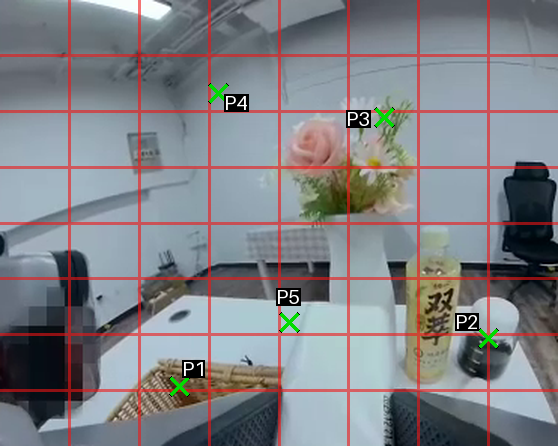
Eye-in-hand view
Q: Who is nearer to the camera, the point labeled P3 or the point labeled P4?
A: Closer: the point labeled P3
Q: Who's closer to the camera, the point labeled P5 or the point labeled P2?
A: The nearer one is the point labeled P2.
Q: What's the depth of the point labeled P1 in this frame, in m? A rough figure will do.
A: The camera is 0.25 metres from the point labeled P1.
